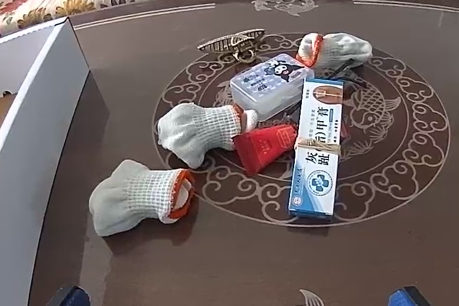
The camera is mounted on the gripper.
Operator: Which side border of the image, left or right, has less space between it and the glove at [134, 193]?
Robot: Left.
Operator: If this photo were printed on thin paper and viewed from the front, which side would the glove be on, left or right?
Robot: Left.
